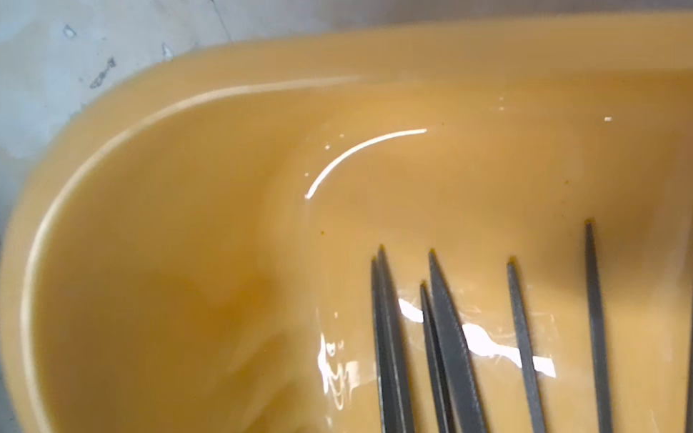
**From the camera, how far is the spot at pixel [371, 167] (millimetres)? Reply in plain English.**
The spot at pixel [371, 167] sits about 128 mm away.

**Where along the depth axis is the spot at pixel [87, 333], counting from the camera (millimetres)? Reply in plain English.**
Around 90 mm.

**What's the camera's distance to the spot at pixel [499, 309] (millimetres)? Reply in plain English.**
Maybe 127 mm.

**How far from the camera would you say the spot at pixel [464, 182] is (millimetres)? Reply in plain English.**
The depth is 121 mm.

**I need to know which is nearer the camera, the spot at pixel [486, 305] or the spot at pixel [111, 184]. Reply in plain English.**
The spot at pixel [111, 184], I think.

